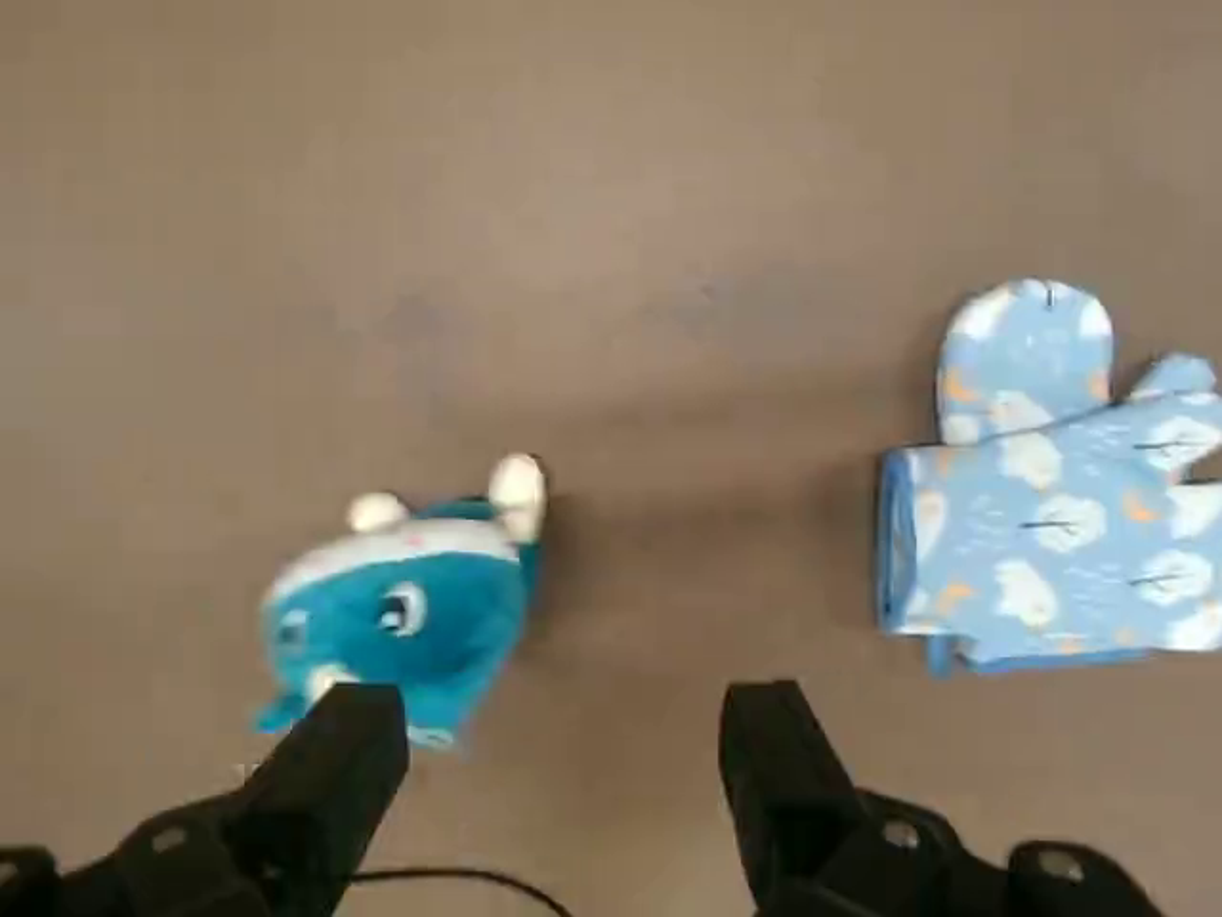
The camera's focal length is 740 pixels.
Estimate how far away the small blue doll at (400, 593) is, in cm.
38.2
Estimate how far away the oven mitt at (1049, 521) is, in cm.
50.4
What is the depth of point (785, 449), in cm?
50.2
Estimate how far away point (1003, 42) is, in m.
0.443
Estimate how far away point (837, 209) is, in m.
0.467
